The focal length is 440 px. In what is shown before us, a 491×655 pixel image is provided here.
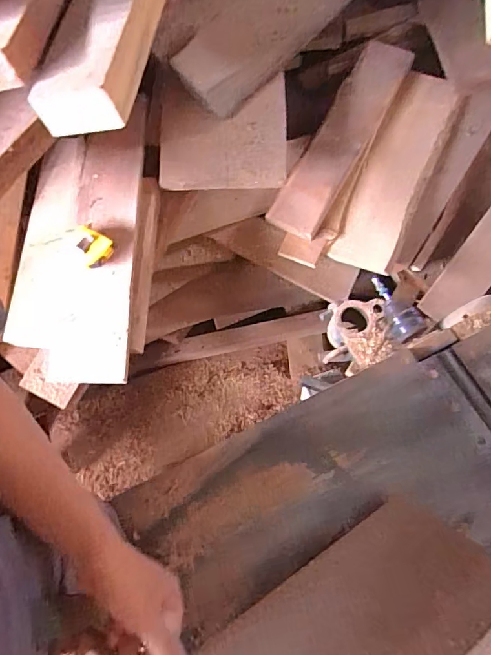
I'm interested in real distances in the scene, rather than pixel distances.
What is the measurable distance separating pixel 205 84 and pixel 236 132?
0.11m

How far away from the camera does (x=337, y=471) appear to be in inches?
22.90

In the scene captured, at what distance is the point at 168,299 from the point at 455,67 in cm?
97.4

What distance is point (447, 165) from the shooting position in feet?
3.78

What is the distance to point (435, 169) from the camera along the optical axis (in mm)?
1141

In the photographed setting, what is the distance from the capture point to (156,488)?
0.57 m

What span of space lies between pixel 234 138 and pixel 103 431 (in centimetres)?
81.3

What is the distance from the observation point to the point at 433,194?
1135 millimetres

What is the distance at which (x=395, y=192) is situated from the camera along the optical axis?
43.80 inches

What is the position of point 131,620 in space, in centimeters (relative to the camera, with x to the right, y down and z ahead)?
(-10.6, 27.2, 41.2)

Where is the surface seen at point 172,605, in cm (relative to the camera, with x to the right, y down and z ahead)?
(-7.3, 27.6, 44.1)

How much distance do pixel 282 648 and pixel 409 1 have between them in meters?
1.61

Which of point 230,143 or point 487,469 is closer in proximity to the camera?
point 487,469

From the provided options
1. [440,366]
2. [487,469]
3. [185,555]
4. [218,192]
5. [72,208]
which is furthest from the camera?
[218,192]

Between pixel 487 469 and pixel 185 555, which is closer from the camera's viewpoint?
pixel 185 555

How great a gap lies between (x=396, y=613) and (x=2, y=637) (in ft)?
1.12

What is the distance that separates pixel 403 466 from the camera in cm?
58.7

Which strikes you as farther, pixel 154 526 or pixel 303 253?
pixel 303 253

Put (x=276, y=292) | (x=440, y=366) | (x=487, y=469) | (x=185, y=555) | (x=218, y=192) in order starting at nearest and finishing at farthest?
(x=185, y=555)
(x=487, y=469)
(x=440, y=366)
(x=218, y=192)
(x=276, y=292)

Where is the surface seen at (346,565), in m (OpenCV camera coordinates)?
(0.110, 0.258, 0.482)

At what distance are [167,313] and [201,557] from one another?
27.80 inches

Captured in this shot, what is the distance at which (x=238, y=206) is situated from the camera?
1092 mm

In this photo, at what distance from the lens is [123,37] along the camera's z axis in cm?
65.4
